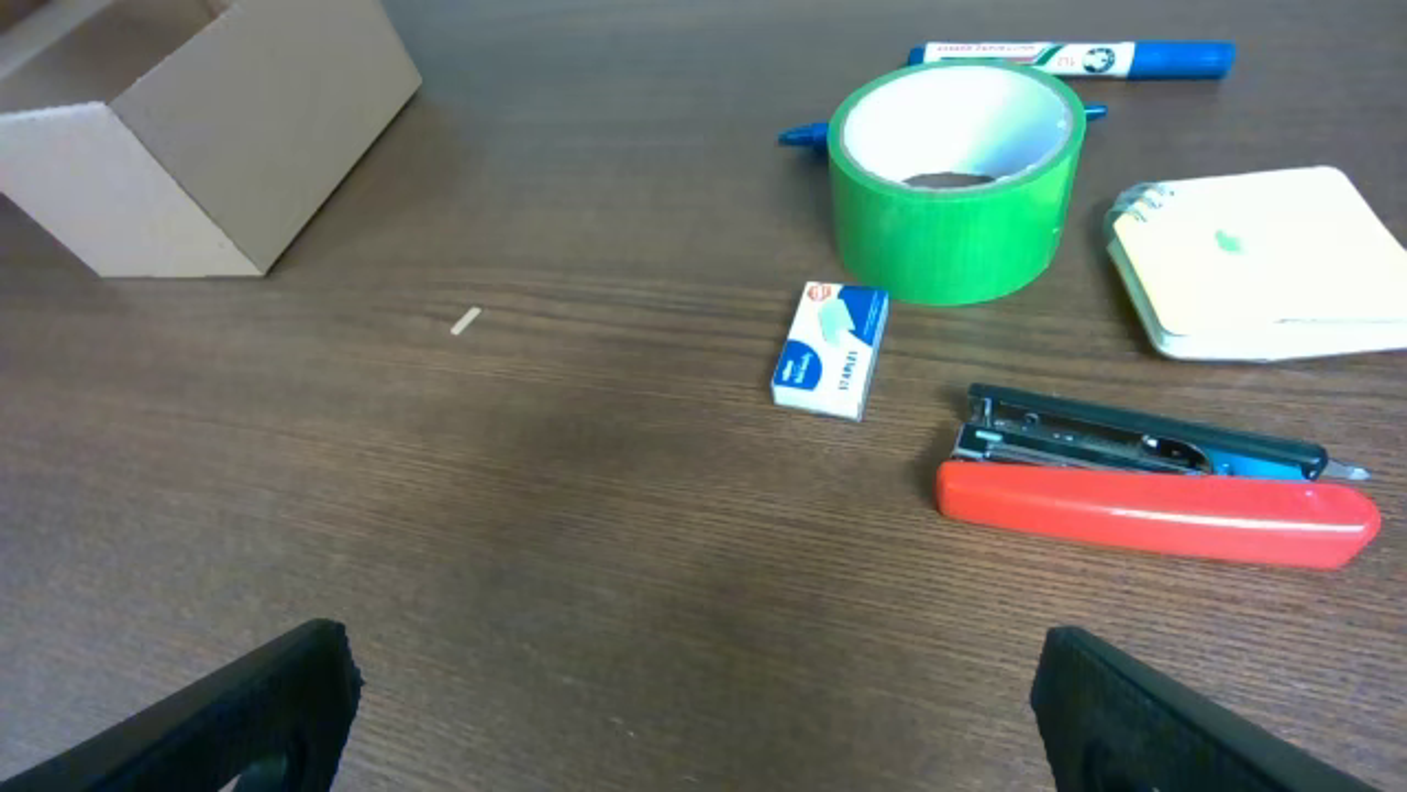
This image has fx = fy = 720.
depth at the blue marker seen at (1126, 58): 12.8 inches.
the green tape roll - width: 3.2 inches.
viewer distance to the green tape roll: 9.9 inches.
